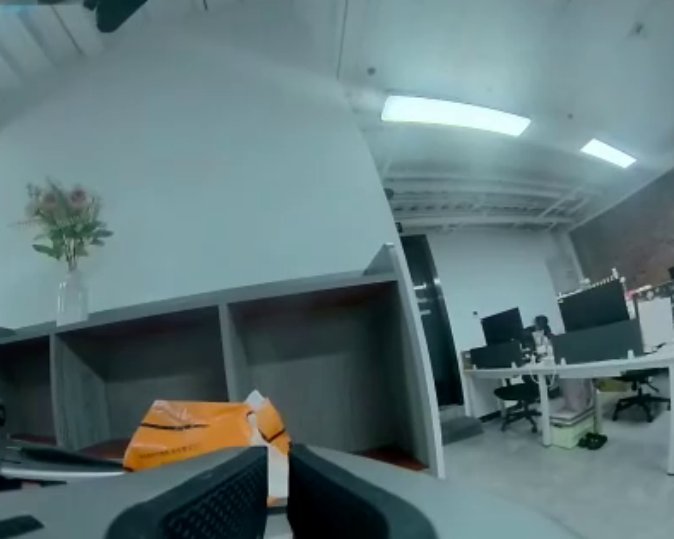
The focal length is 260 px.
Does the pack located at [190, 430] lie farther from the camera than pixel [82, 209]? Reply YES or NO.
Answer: NO.
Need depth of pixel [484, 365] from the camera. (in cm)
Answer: Roughly 295.8 cm.
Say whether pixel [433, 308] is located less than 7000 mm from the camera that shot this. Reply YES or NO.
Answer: YES.
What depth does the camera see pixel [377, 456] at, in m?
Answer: Roughly 0.360 m.
